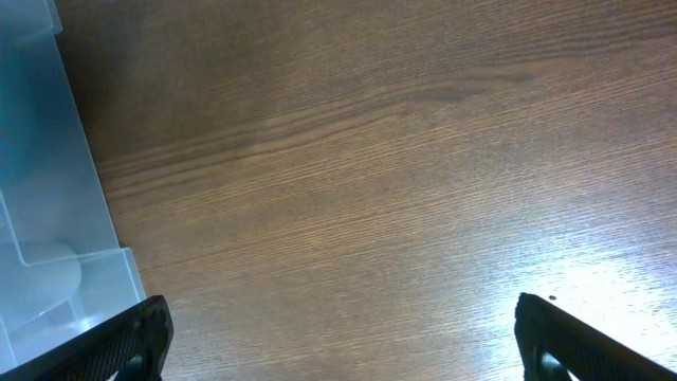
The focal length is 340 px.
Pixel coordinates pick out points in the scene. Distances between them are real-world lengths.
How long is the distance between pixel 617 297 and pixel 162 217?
38.3 centimetres

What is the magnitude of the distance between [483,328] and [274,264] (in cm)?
18.2

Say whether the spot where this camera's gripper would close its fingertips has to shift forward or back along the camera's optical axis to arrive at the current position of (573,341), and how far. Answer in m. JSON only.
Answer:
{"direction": "back", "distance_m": 0.024}

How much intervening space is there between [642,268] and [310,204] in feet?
0.868

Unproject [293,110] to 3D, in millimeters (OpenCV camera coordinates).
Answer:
(-35, -66, 290)

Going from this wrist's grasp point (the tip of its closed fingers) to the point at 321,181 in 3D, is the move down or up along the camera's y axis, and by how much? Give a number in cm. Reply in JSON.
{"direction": "up", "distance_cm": 4.2}

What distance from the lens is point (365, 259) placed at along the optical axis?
0.288m

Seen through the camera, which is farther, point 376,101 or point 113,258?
point 113,258

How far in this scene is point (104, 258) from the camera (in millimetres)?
296

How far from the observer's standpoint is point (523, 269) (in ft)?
0.897

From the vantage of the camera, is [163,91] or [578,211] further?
[163,91]

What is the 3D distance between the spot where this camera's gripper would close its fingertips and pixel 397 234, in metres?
0.196

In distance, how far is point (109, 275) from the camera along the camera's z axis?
29.5cm

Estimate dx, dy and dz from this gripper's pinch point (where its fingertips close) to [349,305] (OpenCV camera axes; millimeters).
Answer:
(12, 63, 196)

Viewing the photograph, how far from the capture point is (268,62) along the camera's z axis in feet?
0.954

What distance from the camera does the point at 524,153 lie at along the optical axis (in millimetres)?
270

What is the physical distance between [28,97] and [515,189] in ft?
1.316

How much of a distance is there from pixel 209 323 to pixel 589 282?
0.319 m

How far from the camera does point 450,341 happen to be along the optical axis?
0.283 m

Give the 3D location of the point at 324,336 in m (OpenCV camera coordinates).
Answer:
(-0.010, 0.126, 0.295)

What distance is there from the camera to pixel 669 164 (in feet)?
0.846

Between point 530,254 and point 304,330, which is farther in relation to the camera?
point 304,330

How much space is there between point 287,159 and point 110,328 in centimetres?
22.5

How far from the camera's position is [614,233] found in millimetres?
264

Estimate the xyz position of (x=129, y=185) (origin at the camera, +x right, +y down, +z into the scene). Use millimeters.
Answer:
(-187, -3, 310)
